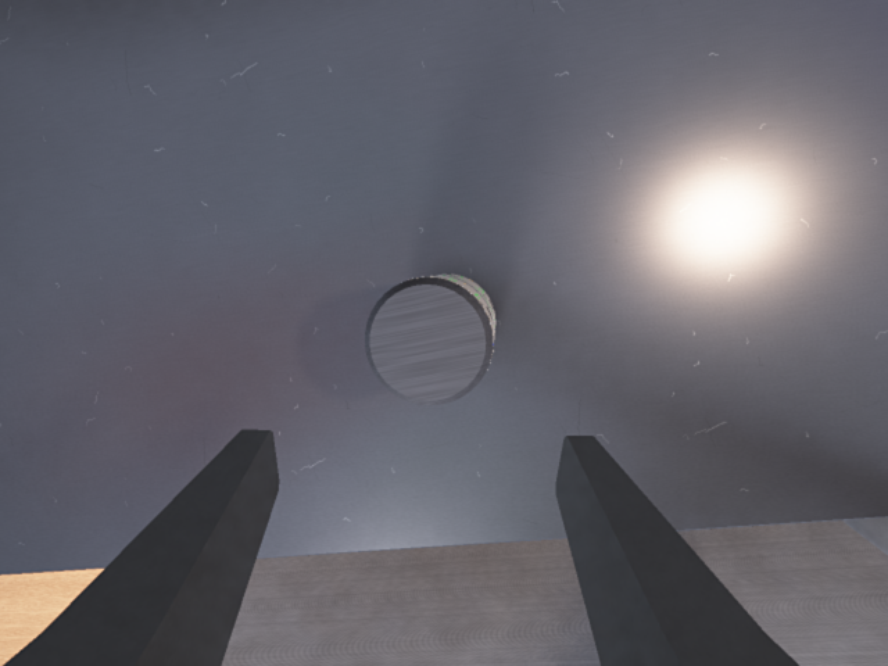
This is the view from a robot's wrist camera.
I need to line up with the can. How far sideways, in meters?
Answer:
right 0.003
How far must you still advance to be level with the can, in meters? Leave out the unit.
Answer:
0.159
Relative move from jaws to the surface at (282, 540), in meters?
Answer:
left 0.128, down 0.274 and forward 0.222
The surface at (357, 71) — how much sideways and how much up or down to line up, in meters?
Answer:
left 0.050 and up 0.089
How far is it, along the gripper's heading, from the fingertips to the surface at (89, 332), in meters? Leave out the unit.
Answer:
0.300
